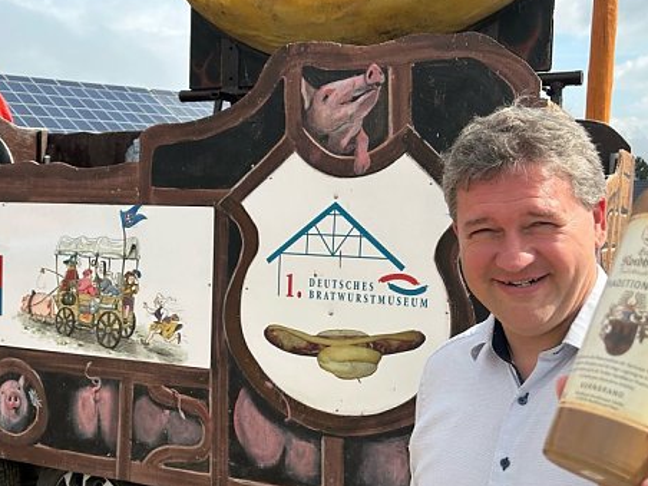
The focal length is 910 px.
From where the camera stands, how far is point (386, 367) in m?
3.39

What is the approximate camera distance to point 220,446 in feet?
12.1

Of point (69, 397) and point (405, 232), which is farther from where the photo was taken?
point (69, 397)

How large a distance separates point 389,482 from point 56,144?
3774 mm

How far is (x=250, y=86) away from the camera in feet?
15.0

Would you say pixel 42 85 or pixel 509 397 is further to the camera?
pixel 42 85

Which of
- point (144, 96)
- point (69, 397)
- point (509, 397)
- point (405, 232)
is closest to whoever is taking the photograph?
point (509, 397)

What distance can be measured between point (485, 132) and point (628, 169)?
9.81ft

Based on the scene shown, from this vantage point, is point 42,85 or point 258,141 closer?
point 258,141

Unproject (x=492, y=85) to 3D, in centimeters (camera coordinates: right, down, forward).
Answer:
(59, -55, 325)

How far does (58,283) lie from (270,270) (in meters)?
1.10

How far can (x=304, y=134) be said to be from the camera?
3.52 meters

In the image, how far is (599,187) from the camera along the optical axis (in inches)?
57.3

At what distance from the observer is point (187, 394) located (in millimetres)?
3749

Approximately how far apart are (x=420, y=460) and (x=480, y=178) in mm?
500

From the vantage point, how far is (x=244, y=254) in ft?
11.9

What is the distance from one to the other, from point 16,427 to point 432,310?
2.11 m

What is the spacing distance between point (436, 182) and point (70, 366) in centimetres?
185

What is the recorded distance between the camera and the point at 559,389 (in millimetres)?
1062

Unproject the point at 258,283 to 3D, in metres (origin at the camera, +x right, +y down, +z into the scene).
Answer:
(-0.26, 0.16, 3.59)

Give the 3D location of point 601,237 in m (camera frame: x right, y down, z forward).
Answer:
(0.45, -0.01, 1.51)

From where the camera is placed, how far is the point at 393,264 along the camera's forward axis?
11.0 feet

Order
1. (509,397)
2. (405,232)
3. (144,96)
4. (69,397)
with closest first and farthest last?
(509,397) < (405,232) < (69,397) < (144,96)
